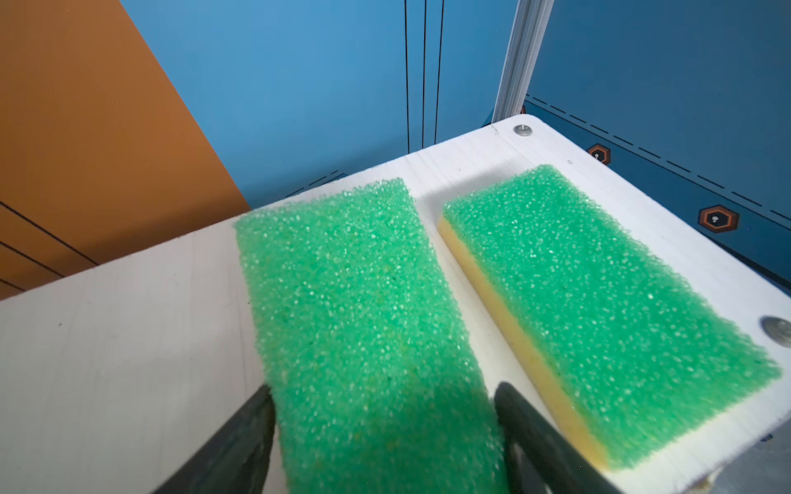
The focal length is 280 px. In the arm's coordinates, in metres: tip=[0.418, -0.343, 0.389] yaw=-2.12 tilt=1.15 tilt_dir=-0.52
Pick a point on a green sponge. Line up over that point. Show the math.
Green sponge: at (363, 320)
Where the gripper would land: (383, 402)
Offset right in the image ≈ -0.006 m
Offset up in the image ≈ 0.021 m
Image right, in the arm's axes = (cos(yaw), sin(yaw)) = (cos(-2.12), sin(-2.12)) = (-0.522, -0.853)
Image up, in the arm's axes = (-sin(yaw), cos(yaw)) = (0.853, -0.522)
Move = offset right × image right + offset up × image up = -0.006 × (-0.522, -0.853) + 0.021 × (0.853, -0.522) = (0.021, -0.006) m
Target = tip + move = (0.418, -0.343) + (0.021, -0.006) = (0.439, -0.349) m
Length of the move = √(0.021² + (-0.006)²) = 0.022 m
Lined up before moving (within 0.02 m)? 0.022 ≥ 0.02, so no
